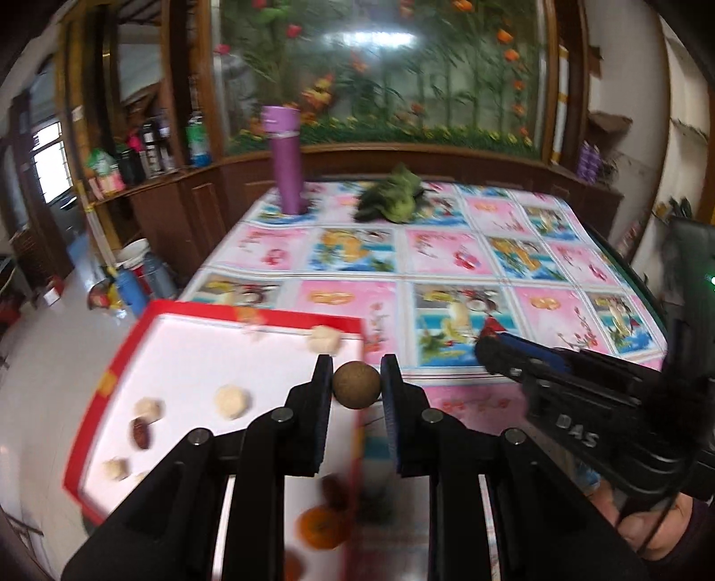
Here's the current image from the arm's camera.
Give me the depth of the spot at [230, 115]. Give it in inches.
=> 44.1 in
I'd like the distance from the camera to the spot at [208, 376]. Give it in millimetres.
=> 237 mm
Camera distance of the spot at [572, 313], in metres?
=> 0.295 m
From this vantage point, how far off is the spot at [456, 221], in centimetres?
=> 49.1 cm
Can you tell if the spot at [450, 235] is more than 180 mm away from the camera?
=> yes
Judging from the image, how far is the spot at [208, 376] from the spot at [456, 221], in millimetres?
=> 479 mm
